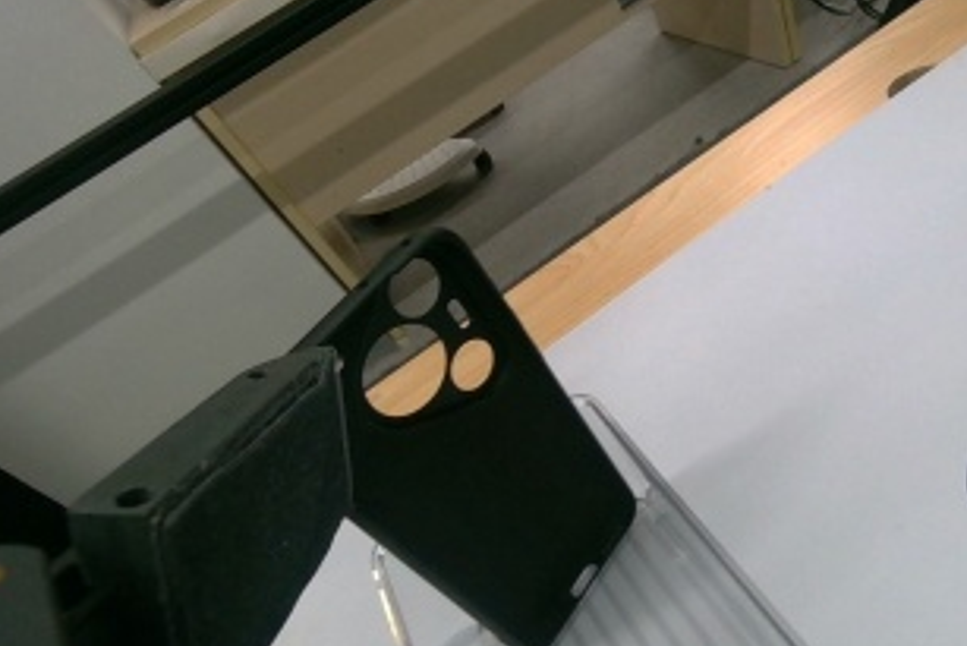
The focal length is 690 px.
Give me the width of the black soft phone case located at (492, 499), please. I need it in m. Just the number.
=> 0.081
